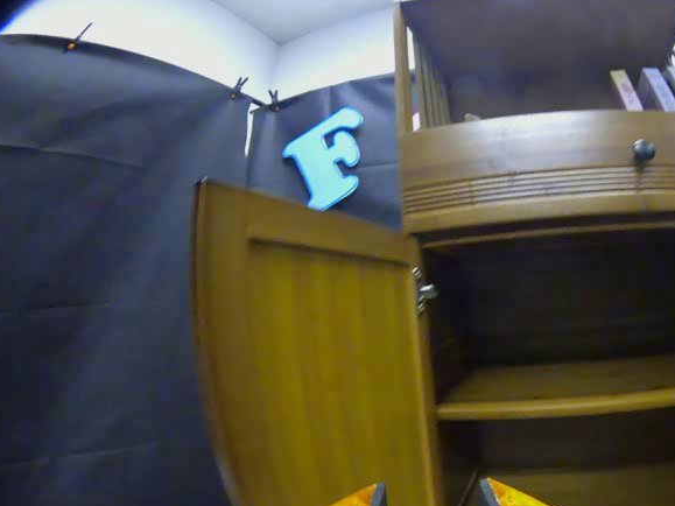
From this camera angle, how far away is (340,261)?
0.964 feet

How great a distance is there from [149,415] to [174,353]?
0.167 metres

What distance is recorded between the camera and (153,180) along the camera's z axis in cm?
84.7

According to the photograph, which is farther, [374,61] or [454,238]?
[374,61]

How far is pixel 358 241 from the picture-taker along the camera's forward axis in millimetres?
315

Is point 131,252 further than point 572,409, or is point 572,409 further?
point 131,252

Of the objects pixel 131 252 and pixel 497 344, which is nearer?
pixel 497 344

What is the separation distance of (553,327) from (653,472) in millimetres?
394

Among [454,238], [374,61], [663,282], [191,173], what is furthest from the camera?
[374,61]

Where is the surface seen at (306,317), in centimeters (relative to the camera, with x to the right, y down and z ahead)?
(-2.2, 4.8, 24.8)

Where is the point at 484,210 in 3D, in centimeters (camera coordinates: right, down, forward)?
(14.5, -5.3, 35.6)

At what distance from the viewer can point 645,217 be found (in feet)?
0.919

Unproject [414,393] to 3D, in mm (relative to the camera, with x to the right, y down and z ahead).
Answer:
(73, 158, 339)

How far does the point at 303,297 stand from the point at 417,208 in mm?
197

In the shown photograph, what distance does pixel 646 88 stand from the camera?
1.593 feet

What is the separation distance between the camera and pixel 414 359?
35.2 cm

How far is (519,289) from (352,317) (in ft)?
1.421

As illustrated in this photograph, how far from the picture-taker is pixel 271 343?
0.218 m

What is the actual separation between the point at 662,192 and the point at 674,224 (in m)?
0.040

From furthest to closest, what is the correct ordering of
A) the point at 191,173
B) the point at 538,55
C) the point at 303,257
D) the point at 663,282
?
the point at 191,173
the point at 538,55
the point at 663,282
the point at 303,257

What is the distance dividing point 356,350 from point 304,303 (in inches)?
2.69

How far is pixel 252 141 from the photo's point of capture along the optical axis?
1.151 meters

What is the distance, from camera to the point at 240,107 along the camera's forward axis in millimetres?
1103
